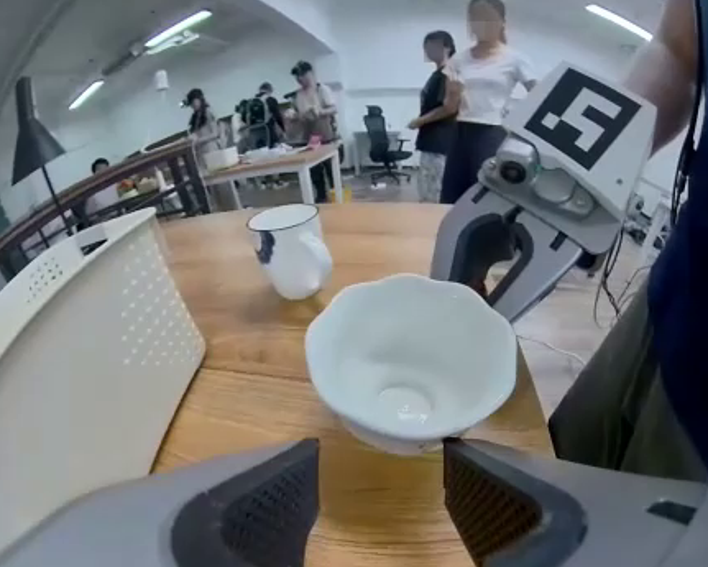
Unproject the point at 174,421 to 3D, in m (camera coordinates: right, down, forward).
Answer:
(-0.160, 0.113, 0.173)

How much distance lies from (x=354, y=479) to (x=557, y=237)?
0.206 metres

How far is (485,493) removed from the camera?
0.050 metres

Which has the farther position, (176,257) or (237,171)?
(237,171)

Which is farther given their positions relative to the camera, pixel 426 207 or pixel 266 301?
pixel 426 207

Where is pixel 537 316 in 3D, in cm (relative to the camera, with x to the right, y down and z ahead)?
(107.9, 16.6, 121.8)

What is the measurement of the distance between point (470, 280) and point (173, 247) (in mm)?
582

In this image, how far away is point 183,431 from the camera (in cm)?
16.6

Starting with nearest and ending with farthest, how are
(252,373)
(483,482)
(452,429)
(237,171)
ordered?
(483,482) → (452,429) → (252,373) → (237,171)

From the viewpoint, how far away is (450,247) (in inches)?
6.88

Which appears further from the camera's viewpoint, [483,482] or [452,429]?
[452,429]

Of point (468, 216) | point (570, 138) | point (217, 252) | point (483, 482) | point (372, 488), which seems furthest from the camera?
point (217, 252)

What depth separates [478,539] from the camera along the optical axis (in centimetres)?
4.8

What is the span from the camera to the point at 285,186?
160.66 inches

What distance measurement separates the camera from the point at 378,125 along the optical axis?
3551 millimetres

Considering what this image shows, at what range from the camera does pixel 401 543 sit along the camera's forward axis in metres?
0.096

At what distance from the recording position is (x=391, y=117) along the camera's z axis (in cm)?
392.8

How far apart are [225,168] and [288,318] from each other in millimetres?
1805

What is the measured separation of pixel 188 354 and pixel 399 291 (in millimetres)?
198

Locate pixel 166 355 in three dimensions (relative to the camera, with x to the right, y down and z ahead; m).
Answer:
(-0.155, 0.054, 0.175)

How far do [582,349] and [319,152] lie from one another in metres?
2.094

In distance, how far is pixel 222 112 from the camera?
394.8 cm

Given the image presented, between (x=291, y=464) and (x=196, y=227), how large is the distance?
65.9 centimetres
